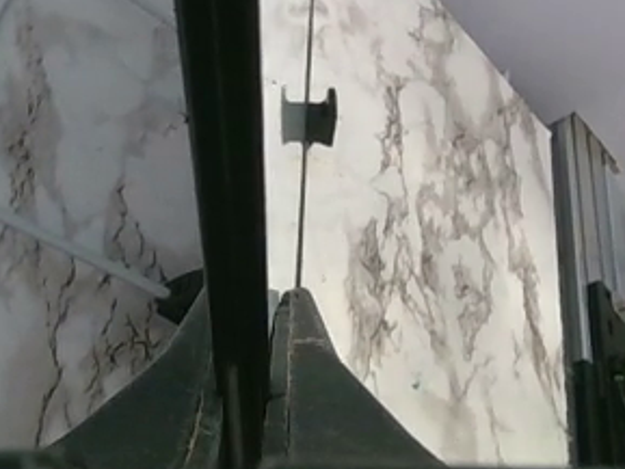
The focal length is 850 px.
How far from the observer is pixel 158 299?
335 mm

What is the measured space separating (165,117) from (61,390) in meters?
0.144

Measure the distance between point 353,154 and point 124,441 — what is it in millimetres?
425

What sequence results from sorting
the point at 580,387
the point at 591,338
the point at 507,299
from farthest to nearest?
the point at 591,338 → the point at 580,387 → the point at 507,299

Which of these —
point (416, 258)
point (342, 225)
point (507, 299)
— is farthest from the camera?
point (507, 299)

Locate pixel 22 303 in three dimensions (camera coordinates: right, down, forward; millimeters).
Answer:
(-99, 24, 288)

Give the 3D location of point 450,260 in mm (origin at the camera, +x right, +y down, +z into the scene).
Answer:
(87, 16, 538)

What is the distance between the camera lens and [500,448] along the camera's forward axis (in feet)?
1.618

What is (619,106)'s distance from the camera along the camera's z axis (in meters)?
0.817

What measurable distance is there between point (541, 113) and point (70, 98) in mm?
599

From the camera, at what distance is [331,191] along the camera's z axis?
46.5cm

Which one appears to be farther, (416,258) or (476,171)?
(476,171)

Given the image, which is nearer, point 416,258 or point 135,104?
point 135,104

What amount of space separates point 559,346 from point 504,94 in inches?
9.45

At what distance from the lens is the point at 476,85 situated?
69.2 centimetres

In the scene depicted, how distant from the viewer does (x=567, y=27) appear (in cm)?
76.1

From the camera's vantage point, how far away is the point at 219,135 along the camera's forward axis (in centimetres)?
7.4

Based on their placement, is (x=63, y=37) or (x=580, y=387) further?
(x=580, y=387)

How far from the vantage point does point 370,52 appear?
56.8 cm

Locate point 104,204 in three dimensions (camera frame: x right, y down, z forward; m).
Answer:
(-0.082, -0.012, 0.335)

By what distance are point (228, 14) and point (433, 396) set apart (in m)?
0.414

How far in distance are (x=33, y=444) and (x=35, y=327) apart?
0.130ft

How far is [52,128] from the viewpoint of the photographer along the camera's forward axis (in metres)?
0.329
